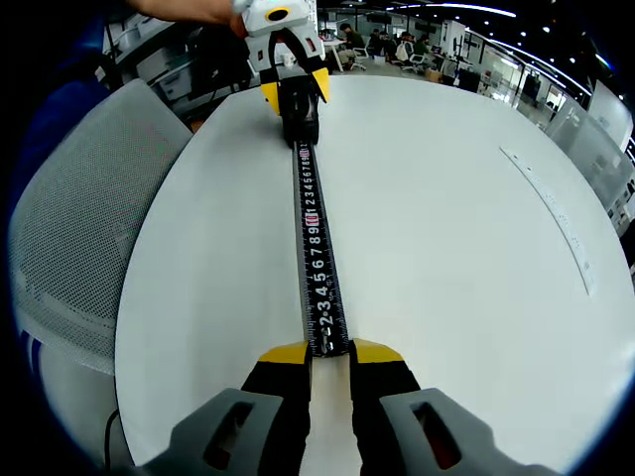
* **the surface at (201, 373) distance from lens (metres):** 0.11
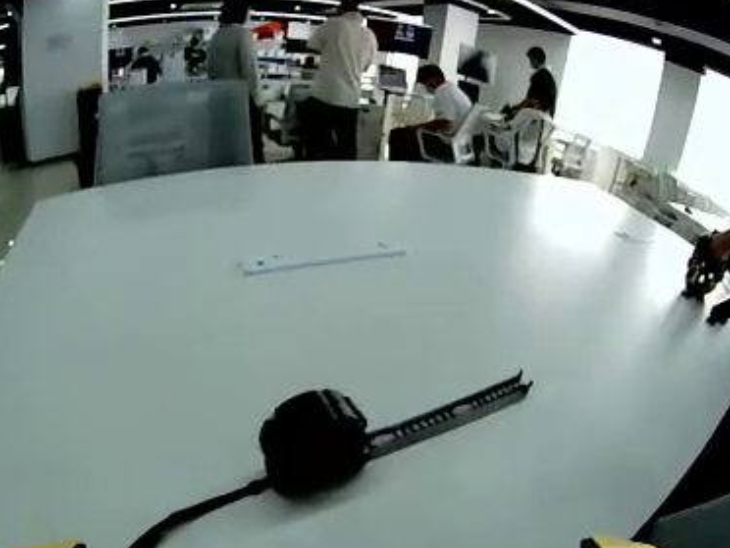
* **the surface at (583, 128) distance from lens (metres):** 4.71
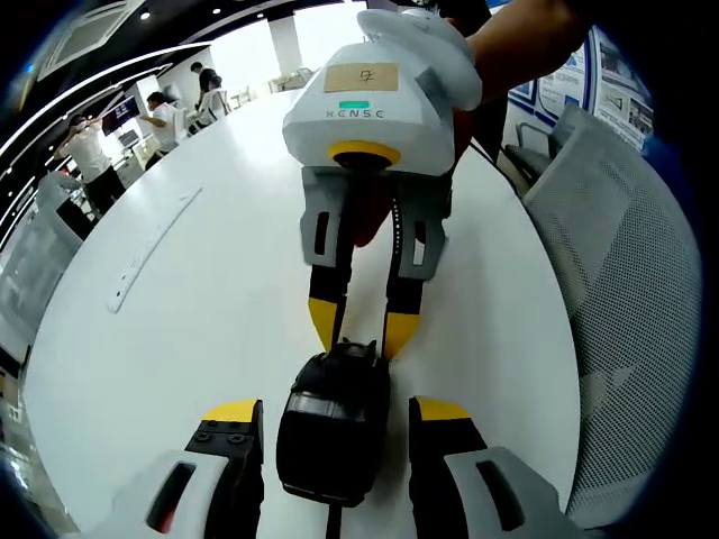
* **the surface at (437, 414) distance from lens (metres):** 0.08
